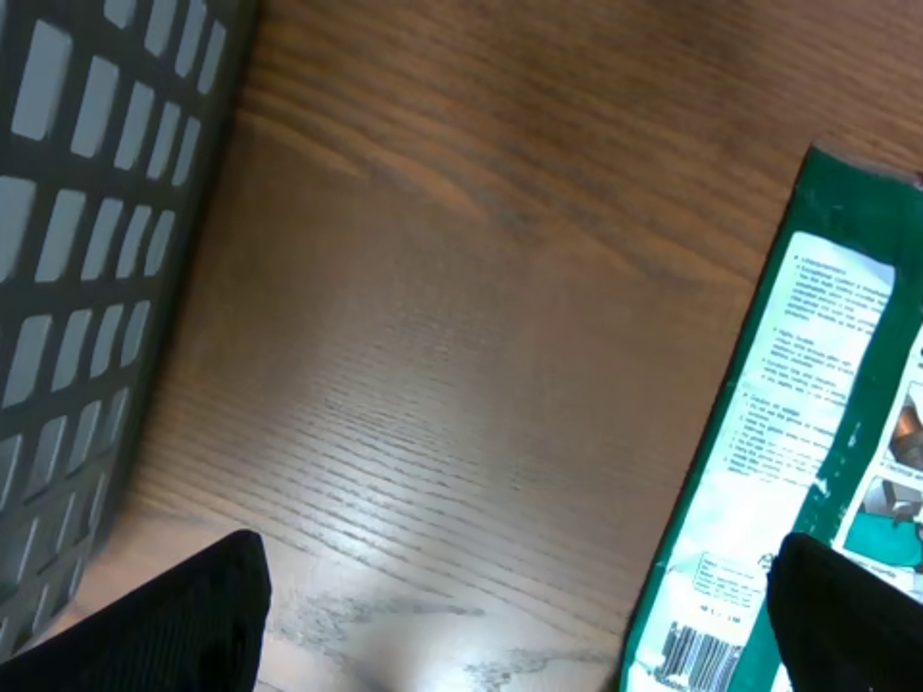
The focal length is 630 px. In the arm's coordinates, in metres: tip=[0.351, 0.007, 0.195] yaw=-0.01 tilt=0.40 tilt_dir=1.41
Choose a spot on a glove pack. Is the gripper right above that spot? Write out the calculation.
Glove pack: at (875, 402)
Spot straight below the gripper: (486, 389)
Offset right in the picture ~ 0.181 m
Offset up in the picture ~ -0.003 m
Picture right, in the arm's axes = (cos(yaw), sin(yaw)) = (cos(-0.01), sin(-0.01)) = (1.000, -0.010)
Picture up, in the arm's axes = (-sin(yaw), cos(yaw)) = (0.010, 1.000)
Move = offset right * picture right + offset up * picture up = 0.181 * (1.000, -0.010) + (-0.003) * (0.010, 1.000) = (0.181, -0.005) m
Goal = tip + move = (0.351, 0.007) + (0.181, -0.005) = (0.532, 0.002) m
Length of the move = sqrt(0.181**2 + (-0.005)**2) = 0.181 m
Lined up (within 0.02 m)? 0.181 >= 0.02, so no
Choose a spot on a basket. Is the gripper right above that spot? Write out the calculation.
Basket: at (27, 250)
Spot straight below the gripper: (486, 389)
Offset right in the picture ~ -0.121 m
Offset up in the picture ~ 0.053 m
Picture right, in the arm's axes = (cos(yaw), sin(yaw)) = (cos(-0.01), sin(-0.01)) = (1.000, -0.010)
Picture up, in the arm's axes = (-sin(yaw), cos(yaw)) = (0.010, 1.000)
Move = offset right * picture right + offset up * picture up = -0.121 * (1.000, -0.010) + 0.053 * (0.010, 1.000) = (-0.120, 0.054) m
Goal = tip + move = (0.351, 0.007) + (-0.120, 0.054) = (0.231, 0.061) m
Length of the move = sqrt((-0.120)**2 + 0.054**2) = 0.132 m
Lined up (within 0.02 m)? 0.132 >= 0.02, so no
